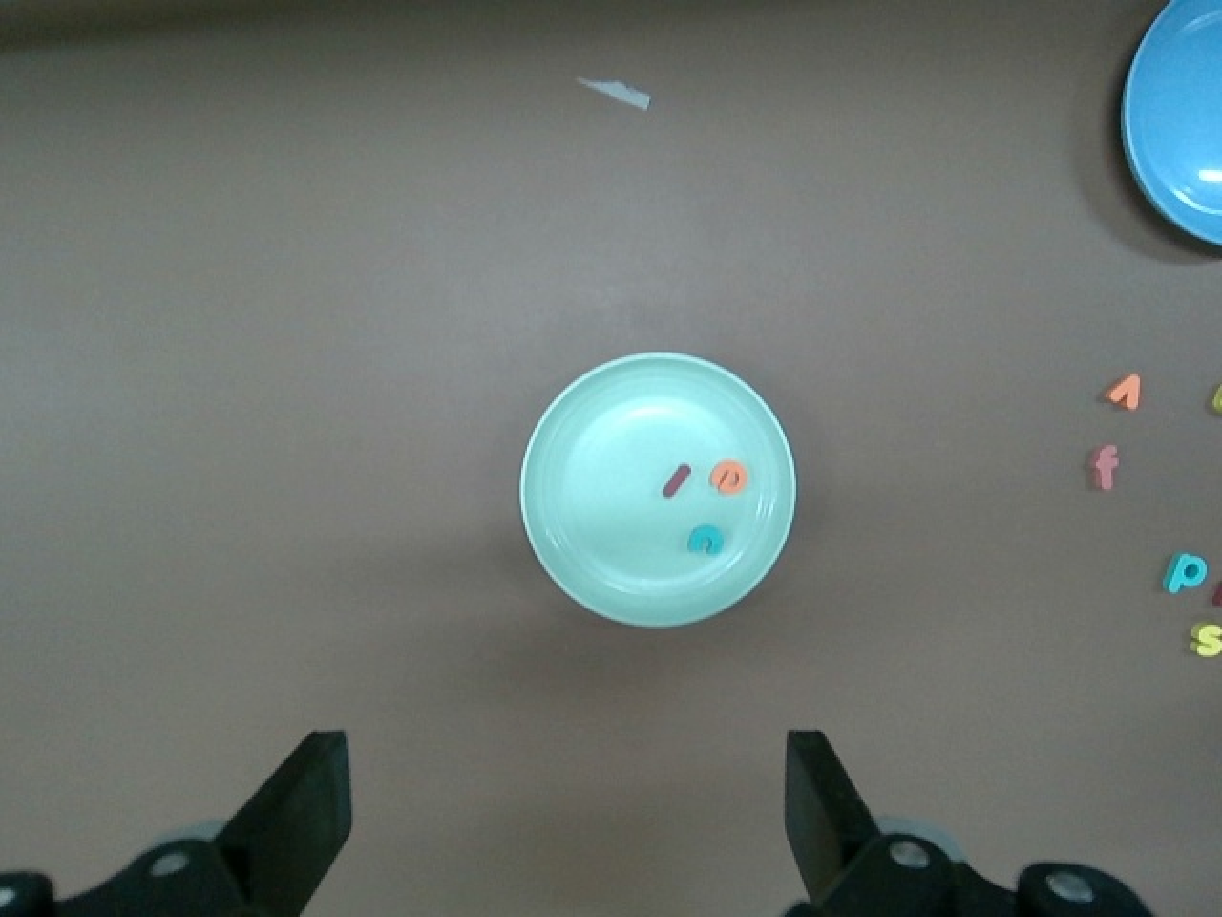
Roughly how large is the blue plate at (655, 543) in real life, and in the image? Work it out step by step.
Actual size: about 19.7 cm
Edges: (522, 490), (795, 490)
Size in pixels = 795 - 522 = 273 px
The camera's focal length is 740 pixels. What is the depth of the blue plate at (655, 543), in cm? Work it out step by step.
Depth = focal length * actual size / size in pixels = 740 * 19.7 / 273 = 53.4 cm
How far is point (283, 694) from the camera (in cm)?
56.4
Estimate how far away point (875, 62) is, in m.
0.53
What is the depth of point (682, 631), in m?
0.57
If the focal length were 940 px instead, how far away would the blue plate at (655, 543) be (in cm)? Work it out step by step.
Depth = focal length * actual size / size in pixels = 940 * 19.7 / 273 = 67.8 cm
